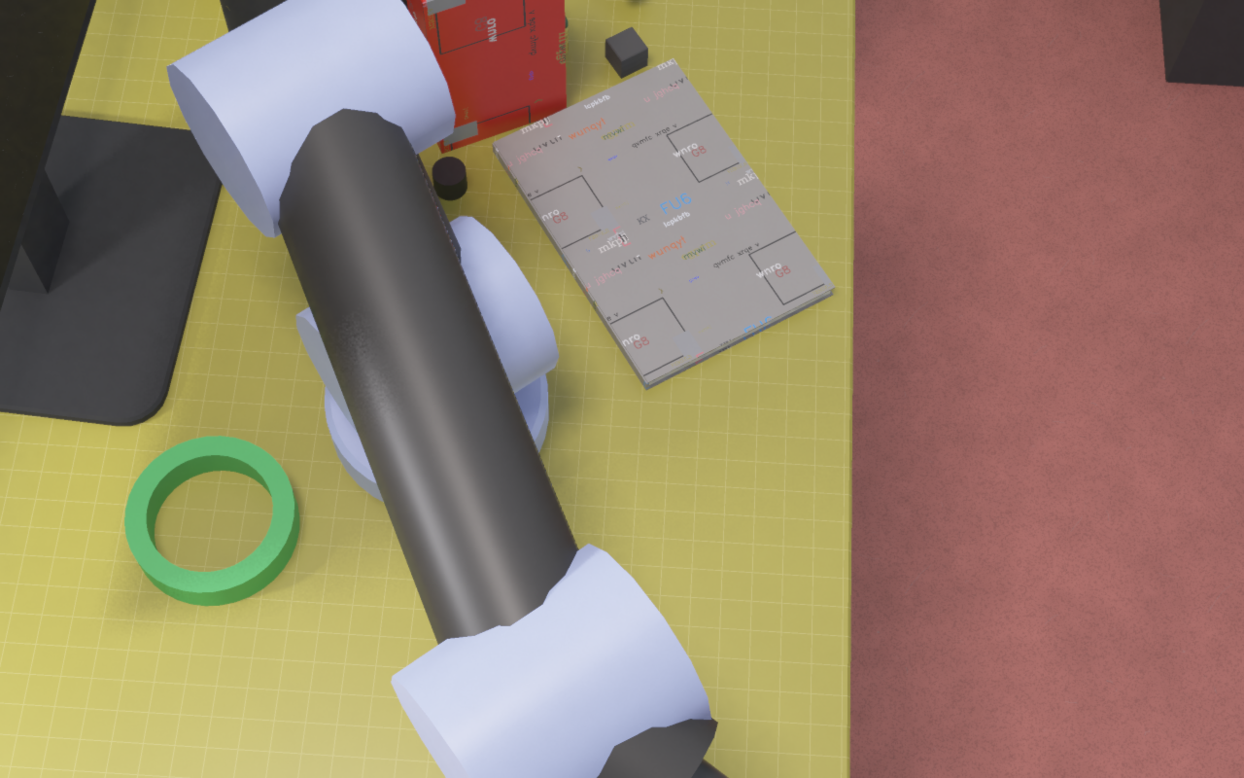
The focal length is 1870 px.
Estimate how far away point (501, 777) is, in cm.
83.5
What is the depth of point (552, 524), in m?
0.900
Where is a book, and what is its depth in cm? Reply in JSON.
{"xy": [662, 223], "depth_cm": 123.6}
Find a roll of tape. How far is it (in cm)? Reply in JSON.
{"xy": [189, 467], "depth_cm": 114.9}
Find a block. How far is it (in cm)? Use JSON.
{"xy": [626, 53], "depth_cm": 128.3}
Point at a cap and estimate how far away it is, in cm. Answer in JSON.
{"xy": [449, 178], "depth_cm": 123.9}
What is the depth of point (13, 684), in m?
1.103
